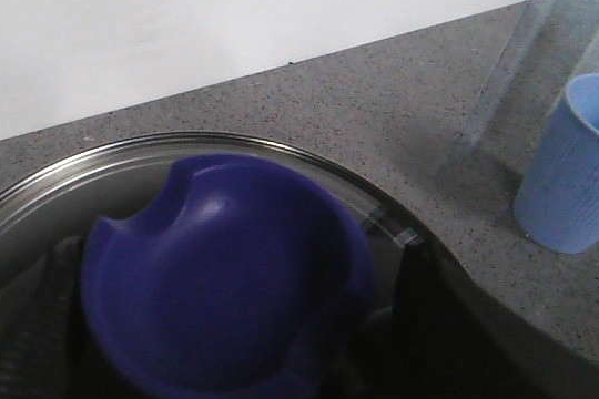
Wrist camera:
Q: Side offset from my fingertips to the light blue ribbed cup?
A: Right: 20.3 centimeters
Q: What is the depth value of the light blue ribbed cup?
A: 35.7 centimeters
